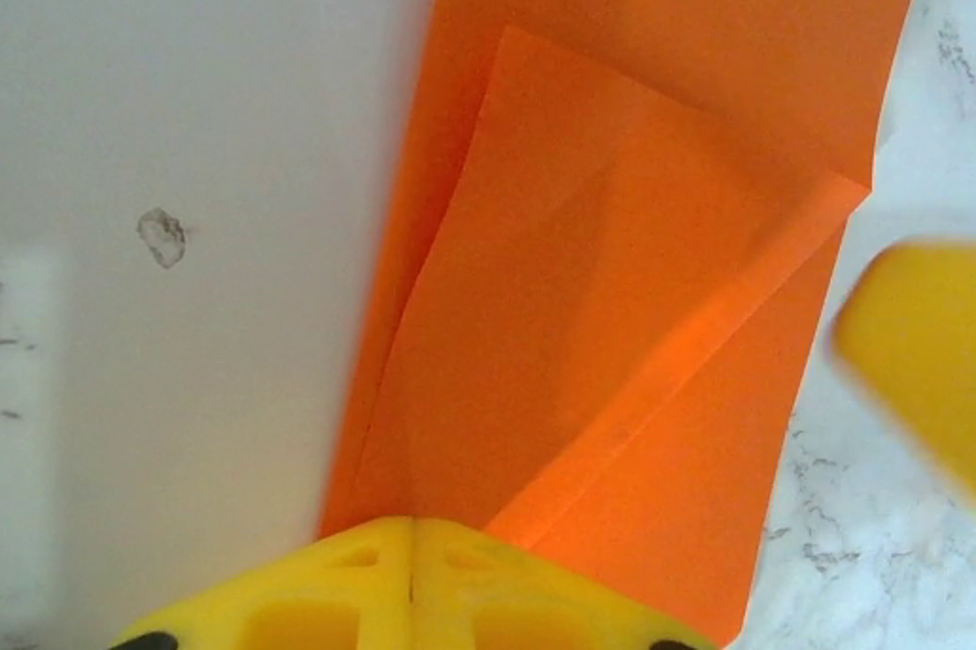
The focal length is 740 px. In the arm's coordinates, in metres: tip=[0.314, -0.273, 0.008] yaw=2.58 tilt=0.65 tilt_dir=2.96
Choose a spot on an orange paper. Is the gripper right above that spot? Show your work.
Orange paper: at (691, 106)
Going straight down, the gripper lands at: (411, 559)
Error right in the picture ≈ 0.044 m
Error up in the picture ≈ 0.056 m
Picture right, in the arm's axes = (cos(yaw), sin(yaw)) = (cos(2.58), sin(2.58)) = (-0.846, 0.533)
Picture up, in the arm's axes = (-sin(yaw), cos(yaw)) = (-0.533, -0.846)
Move = error right × picture right + error up × picture up = 0.044 × (-0.846, 0.533) + 0.056 × (-0.533, -0.846) = (-0.067, -0.024) m
Goal = tip + move = (0.314, -0.273) + (-0.067, -0.024) = (0.247, -0.297) m
Distance to move = √((-0.067)² + (-0.024)²) = 0.071 m
Lined up (within 0.02 m)? 0.071 ≥ 0.02, so no
